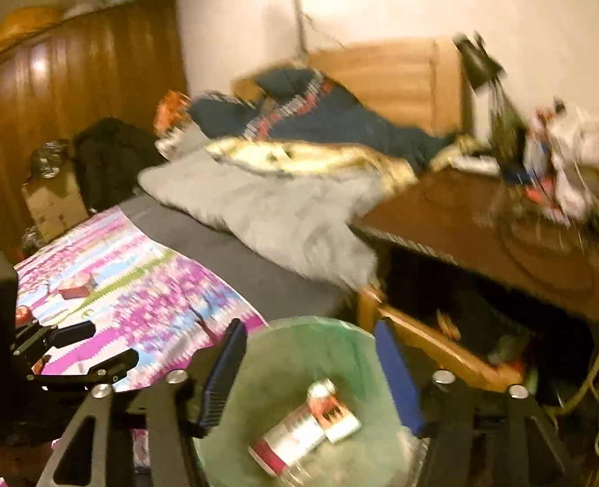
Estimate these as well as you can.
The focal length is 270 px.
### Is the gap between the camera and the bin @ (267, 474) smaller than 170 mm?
no

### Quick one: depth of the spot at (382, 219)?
~442 mm

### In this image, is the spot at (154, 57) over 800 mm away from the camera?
yes

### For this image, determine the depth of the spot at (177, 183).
~965 mm

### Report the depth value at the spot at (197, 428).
~65 mm

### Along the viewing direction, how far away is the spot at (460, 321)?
~440 mm

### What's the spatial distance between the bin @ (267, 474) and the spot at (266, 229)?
~456 mm

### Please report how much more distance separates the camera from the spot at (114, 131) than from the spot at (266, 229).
~1034 mm

